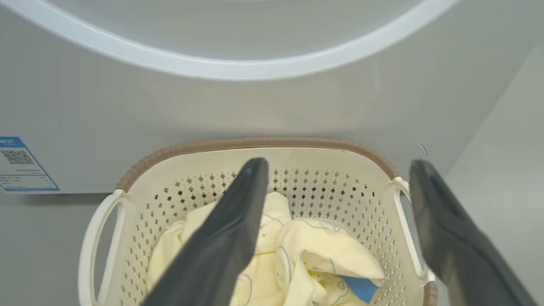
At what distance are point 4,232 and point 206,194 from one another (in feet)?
0.80

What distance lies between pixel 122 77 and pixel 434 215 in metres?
0.32

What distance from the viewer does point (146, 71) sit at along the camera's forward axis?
337 mm

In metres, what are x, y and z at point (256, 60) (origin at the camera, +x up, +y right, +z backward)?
(0.087, -0.015, -0.348)

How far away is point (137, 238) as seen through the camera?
0.39 metres

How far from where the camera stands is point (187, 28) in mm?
324

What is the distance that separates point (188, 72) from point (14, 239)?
0.31 m

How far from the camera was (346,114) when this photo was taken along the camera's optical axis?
1.261 ft

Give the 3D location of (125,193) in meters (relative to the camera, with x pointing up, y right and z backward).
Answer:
(-0.036, -0.133, -0.372)

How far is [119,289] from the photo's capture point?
0.35m

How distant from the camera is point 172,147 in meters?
0.40

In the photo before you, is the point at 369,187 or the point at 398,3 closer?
the point at 398,3

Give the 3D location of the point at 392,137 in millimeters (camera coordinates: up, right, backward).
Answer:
(17, 141, -418)

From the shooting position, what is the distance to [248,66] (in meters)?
0.35

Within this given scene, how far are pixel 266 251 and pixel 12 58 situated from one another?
0.28 meters

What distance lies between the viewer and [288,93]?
0.36m

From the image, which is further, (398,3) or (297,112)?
(297,112)

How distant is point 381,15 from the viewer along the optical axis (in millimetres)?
304

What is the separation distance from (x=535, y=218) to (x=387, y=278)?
0.30 metres

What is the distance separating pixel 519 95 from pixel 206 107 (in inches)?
25.09
